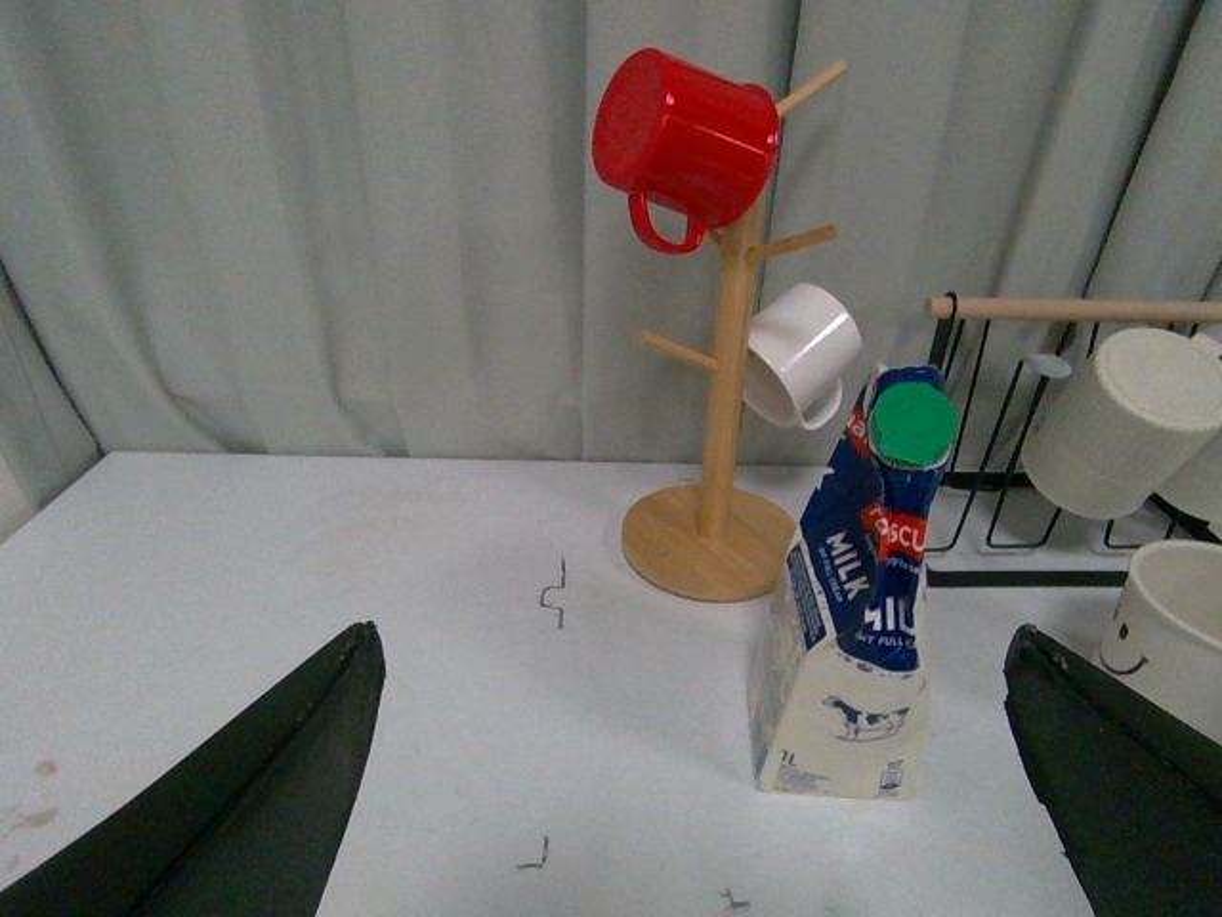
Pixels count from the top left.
Out of the green cap at pixel <913, 419> and the cup at pixel <804, 342>, which is bigger in real life?
Answer:
cup
Is the cup at pixel <804, 342> farther from the camera or closer to it than the green cap at pixel <913, 419>?
Answer:
farther
If the robot picked up the wooden stand at pixel <707, 539>, would it need to carry it left or right to reach the green cap at pixel <913, 419>?
Answer:
right
Horizontally speaking, does the cup at pixel <804, 342> need to move left or right to be in the middle of the image?
Answer:
left
Would carrying the green cap at pixel <913, 419> to the wooden stand at pixel <707, 539> move it farther from the camera or closer to the camera?
Answer:
farther
